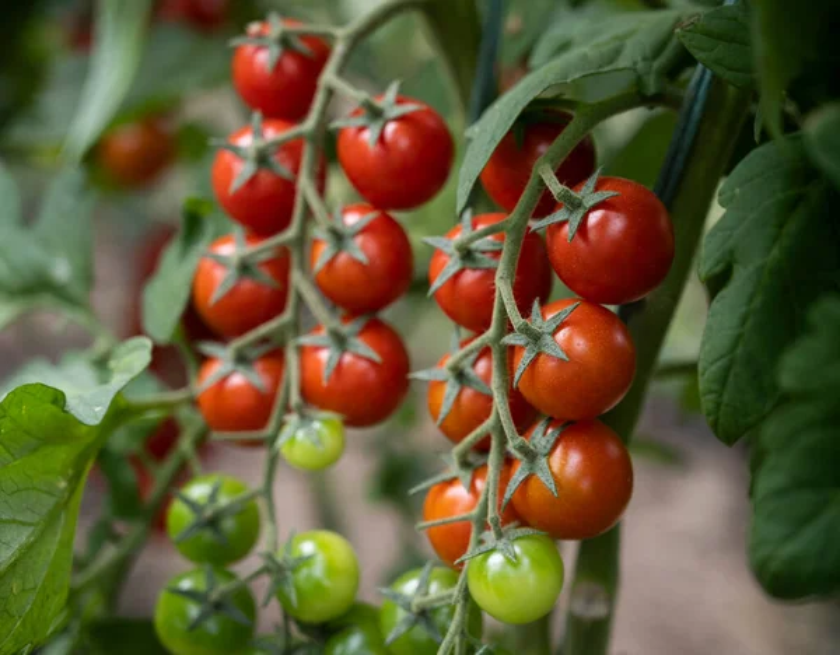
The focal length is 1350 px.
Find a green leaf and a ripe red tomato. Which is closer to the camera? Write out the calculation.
Green leaf: pixel (580, 79), depth ≈ 34.9 cm
Ripe red tomato: pixel (615, 245), depth ≈ 31.3 cm
Compare the depths: 31.3 < 34.9
Closer: ripe red tomato
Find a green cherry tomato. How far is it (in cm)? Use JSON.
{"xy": [517, 581], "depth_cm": 30.6}
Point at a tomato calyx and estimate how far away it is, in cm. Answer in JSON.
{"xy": [538, 337], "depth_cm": 31.2}
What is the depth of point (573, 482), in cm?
31.5
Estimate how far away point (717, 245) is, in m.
0.31
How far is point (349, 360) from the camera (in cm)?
37.9
